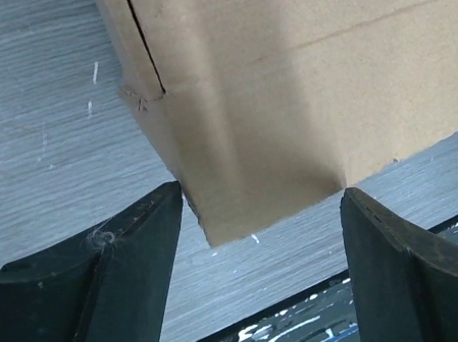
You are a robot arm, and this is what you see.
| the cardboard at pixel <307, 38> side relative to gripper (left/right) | Right |
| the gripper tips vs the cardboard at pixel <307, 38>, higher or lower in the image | Lower |
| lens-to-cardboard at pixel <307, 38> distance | 13.1 cm |
